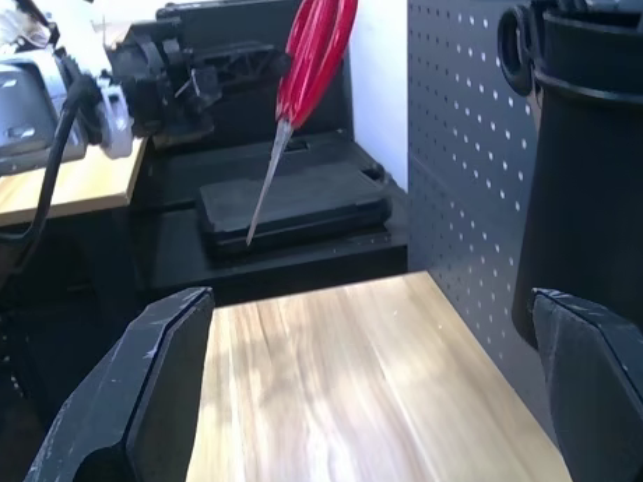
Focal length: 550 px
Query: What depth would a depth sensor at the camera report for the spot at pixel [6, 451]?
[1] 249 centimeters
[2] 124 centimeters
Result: [2]
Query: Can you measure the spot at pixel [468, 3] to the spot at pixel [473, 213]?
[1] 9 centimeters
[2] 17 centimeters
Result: [2]
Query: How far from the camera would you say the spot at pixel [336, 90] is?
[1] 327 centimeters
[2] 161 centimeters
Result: [2]
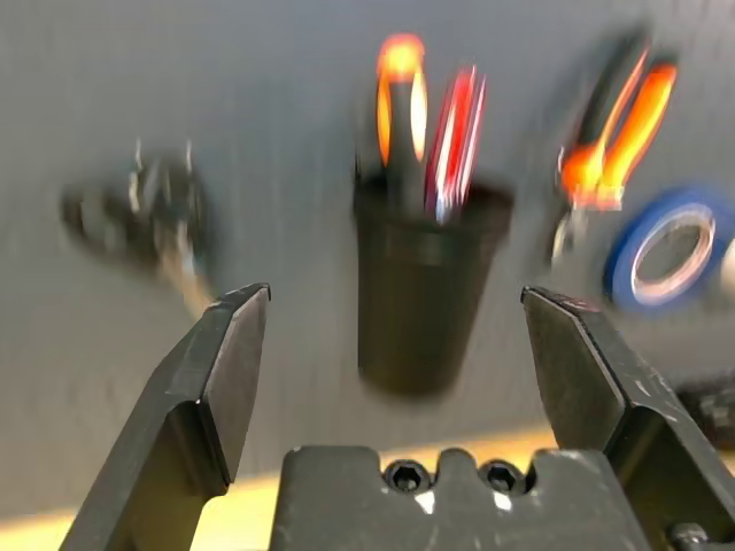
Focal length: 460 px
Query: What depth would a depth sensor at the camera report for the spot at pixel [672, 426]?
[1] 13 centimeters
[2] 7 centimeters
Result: [2]
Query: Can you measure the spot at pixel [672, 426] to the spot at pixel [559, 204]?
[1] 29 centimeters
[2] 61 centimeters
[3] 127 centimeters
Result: [1]
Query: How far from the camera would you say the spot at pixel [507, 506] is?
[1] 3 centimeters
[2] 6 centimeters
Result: [2]
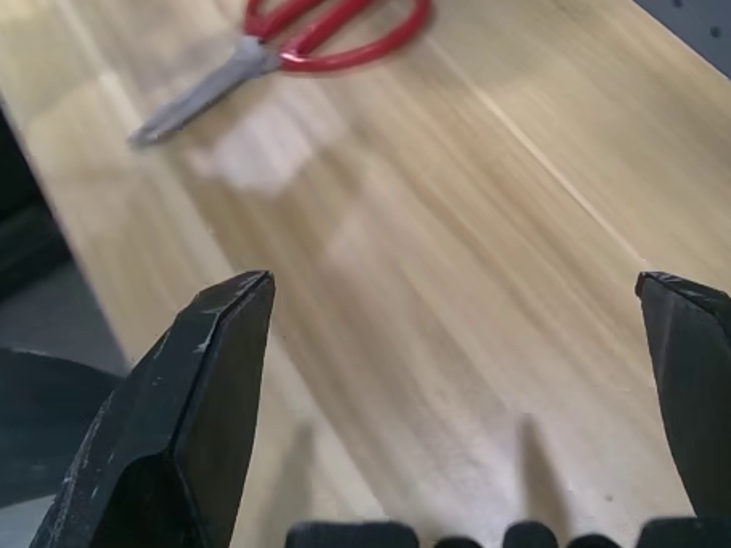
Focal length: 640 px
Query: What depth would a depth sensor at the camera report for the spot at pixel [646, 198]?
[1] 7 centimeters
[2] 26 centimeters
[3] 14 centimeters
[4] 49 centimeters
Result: [2]
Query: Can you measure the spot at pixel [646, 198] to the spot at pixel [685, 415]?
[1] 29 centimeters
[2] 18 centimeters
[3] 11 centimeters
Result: [2]
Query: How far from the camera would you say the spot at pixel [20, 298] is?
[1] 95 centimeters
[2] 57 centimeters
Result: [1]
